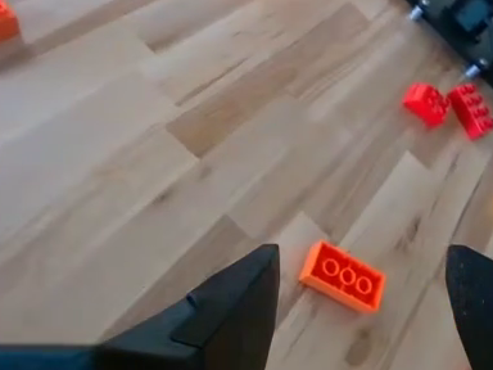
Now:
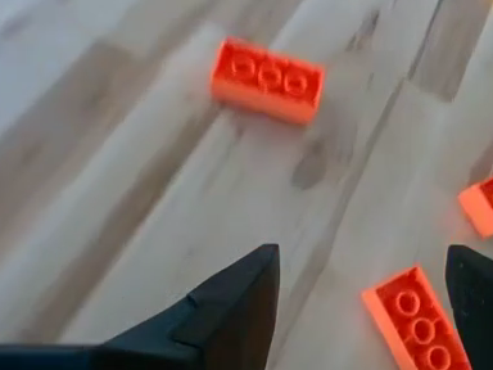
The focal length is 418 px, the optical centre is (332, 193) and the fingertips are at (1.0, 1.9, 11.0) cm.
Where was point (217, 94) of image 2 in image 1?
[306, 280]
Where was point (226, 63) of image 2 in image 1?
[320, 263]
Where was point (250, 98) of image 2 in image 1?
[329, 290]
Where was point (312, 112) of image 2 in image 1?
[371, 310]
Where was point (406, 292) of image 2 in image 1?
out of view
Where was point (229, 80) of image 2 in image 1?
[320, 277]
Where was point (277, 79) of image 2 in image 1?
[352, 280]
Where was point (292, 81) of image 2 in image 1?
[362, 283]
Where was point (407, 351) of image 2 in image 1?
out of view
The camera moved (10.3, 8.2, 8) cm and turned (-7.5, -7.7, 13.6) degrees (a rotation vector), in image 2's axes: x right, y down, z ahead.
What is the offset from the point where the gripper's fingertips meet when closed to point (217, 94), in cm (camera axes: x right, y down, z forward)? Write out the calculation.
Match in image 1: (306, 280)
Lens distortion: small
Without the rotation = (306, 280) rotated by (7.5, 7.7, -13.6) degrees = (376, 222)
Parallax in x = 376 - 217 = 159 px
Pixels from centre = 376 - 332 = 44 px
Depth = (focal length * move right - pixels from centre * move ahead) / parallax = (418 * 10.3 - 44 * 8) / 159 = (4305.4 - 352) / 159 = 3953.4 / 159 = 24.9 cm
Right of the camera = (x - centre x) * depth / focal length = (217 - 332) * 24.9 / 418 = -6.9 cm
Down from the camera = (y - centre y) * depth / focal length = (94 - 193) * 24.9 / 418 = -5.9 cm
From the fingertips = (right, down, depth) - fingertips = (-6.9, -5.9, 24.9) - (1.0, 1.9, 11.0) = (-7.9, -7.8, 13.9) cm
Between the fingers? no
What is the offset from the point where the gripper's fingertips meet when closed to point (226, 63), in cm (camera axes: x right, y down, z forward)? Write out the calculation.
Match in image 1: (320, 263)
Lens distortion: small
Without the rotation = (320, 263) rotated by (7.5, 7.7, -13.6) degrees = (386, 203)
Parallax in x = 386 - 226 = 160 px
Pixels from centre = 386 - 332 = 54 px
Depth = (focal length * move right - pixels from centre * move ahead) / parallax = (418 * 10.3 - 54 * 8) / 160 = (4305.4 - 432) / 160 = 3873.4 / 160 = 24.2 cm
Right of the camera = (x - centre x) * depth / focal length = (226 - 332) * 24.2 / 418 = -6.1 cm
Down from the camera = (y - centre y) * depth / focal length = (63 - 193) * 24.2 / 418 = -7.5 cm
From the fingertips = (right, down, depth) - fingertips = (-6.1, -7.5, 24.2) - (1.0, 1.9, 11.0) = (-7.1, -9.4, 13.2) cm
Between the fingers? no
